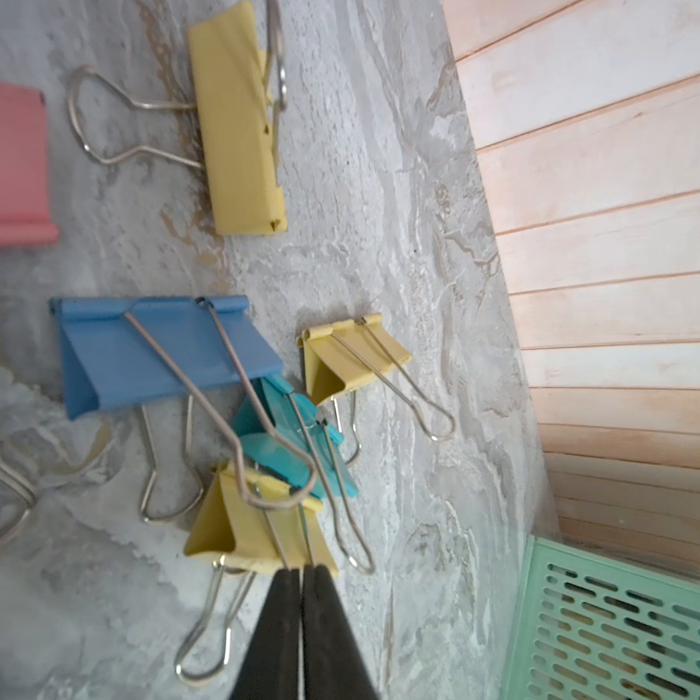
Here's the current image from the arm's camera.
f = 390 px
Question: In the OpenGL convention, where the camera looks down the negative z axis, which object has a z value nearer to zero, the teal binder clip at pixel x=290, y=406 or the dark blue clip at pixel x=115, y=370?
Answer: The dark blue clip.

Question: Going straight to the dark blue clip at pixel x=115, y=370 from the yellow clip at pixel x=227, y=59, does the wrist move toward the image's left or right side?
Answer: Left.

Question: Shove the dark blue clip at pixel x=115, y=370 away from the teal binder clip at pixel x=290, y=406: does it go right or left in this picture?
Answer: Left.

